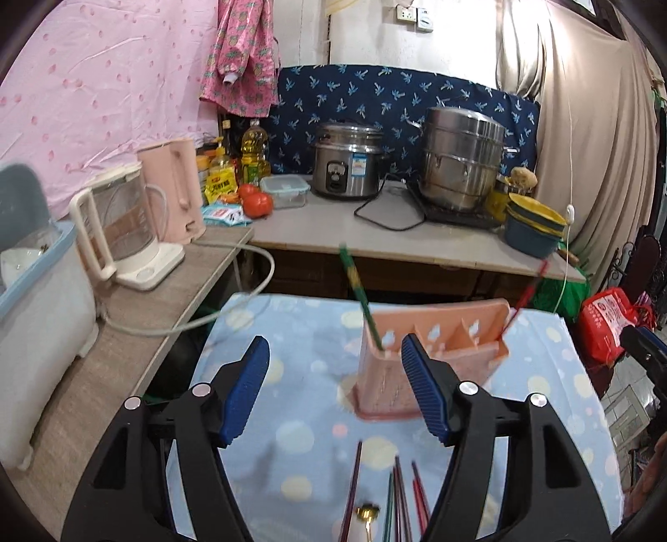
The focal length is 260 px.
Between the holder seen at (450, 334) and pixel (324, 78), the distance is 104 cm.
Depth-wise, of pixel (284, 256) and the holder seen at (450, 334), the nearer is the holder seen at (450, 334).
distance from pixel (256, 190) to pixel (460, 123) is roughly 64 cm
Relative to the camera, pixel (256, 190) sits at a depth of 74 cm.
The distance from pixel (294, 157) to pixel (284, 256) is 59 cm.
